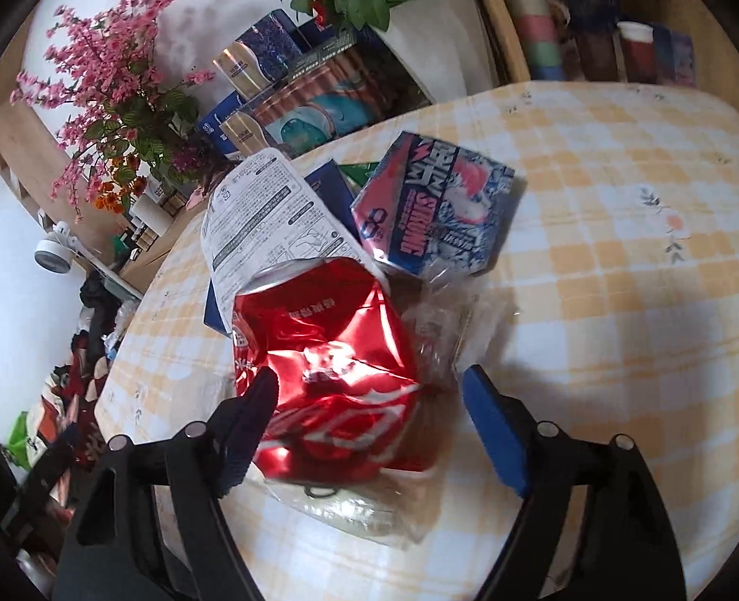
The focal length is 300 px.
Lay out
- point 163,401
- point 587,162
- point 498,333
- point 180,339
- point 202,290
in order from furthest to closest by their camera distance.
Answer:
point 202,290 > point 180,339 > point 163,401 > point 587,162 > point 498,333

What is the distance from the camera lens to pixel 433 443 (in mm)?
126

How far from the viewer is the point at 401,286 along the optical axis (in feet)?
0.53

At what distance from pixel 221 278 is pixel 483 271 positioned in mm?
179

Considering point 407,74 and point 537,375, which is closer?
point 537,375

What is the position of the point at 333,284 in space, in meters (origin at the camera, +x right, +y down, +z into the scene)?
(-0.015, -0.007, 0.120)

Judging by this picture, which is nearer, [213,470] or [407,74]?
[213,470]

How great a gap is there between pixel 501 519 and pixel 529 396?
0.191 feet

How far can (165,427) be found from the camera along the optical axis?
0.756 feet

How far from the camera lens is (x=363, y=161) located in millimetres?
324

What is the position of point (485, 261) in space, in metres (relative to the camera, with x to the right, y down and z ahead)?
(0.066, -0.022, 0.158)

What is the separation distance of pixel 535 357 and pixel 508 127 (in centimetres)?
24.1

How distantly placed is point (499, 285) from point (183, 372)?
1.001ft

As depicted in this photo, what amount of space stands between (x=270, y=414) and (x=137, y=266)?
1.43 metres

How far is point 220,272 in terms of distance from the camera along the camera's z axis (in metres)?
0.20

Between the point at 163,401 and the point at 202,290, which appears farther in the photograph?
the point at 202,290

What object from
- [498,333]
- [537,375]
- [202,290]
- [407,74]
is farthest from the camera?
[407,74]

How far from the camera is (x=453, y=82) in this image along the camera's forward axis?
330 mm

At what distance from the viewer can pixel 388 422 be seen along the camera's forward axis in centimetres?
10.3

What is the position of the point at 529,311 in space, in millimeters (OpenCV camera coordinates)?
(84, 6, 138)

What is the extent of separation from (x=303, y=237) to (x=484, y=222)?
4.47 inches

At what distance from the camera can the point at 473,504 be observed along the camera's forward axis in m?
0.10

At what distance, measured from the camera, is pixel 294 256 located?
182 mm
